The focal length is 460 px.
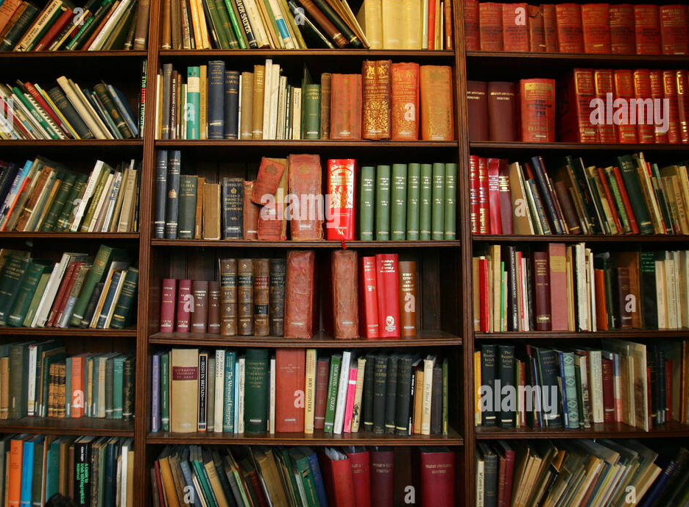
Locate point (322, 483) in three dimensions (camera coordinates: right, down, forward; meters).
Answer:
(-0.09, 0.82, 1.67)

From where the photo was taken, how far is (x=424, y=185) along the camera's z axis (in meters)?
1.71

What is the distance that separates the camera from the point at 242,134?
1699 mm

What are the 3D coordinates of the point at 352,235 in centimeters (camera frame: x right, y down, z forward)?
(3, -7, 172)

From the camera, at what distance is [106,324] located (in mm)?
1608

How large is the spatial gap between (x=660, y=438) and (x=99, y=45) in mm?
2645

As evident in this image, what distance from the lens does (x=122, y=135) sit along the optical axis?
1668mm

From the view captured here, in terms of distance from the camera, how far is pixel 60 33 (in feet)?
5.41

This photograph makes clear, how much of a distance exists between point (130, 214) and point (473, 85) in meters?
1.38

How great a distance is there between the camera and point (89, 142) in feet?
5.29

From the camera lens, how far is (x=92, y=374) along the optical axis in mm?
1651

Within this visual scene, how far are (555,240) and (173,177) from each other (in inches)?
55.6

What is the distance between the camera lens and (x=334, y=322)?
1.68 m

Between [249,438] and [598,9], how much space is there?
2050mm

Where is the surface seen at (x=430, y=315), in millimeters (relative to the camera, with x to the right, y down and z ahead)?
(353, 257, 1993)

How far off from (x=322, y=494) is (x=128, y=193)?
1.30 metres

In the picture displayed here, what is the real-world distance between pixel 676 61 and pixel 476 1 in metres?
0.79

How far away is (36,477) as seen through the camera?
5.23 feet
